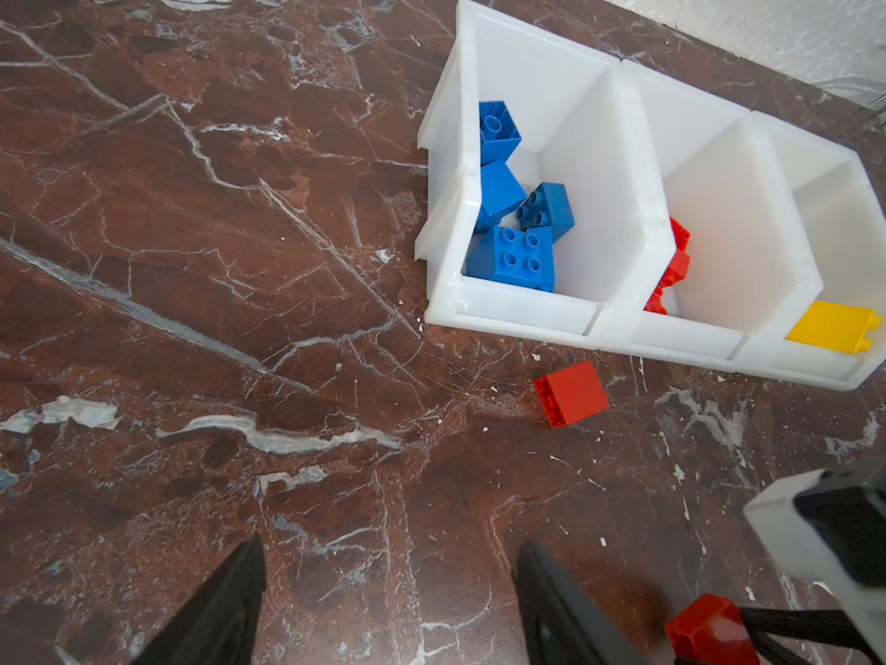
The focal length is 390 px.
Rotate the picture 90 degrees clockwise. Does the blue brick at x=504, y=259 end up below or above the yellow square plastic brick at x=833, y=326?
Above.
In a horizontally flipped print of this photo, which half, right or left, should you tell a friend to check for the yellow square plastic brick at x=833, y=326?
Left.
